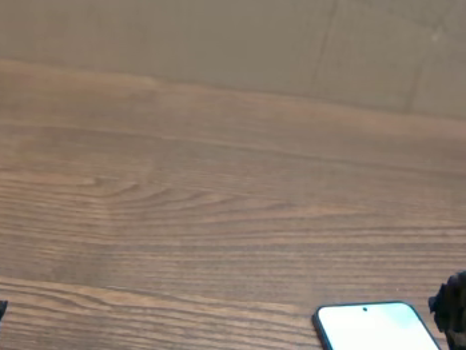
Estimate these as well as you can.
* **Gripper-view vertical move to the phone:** Down.
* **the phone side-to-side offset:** Right by 11.6cm.
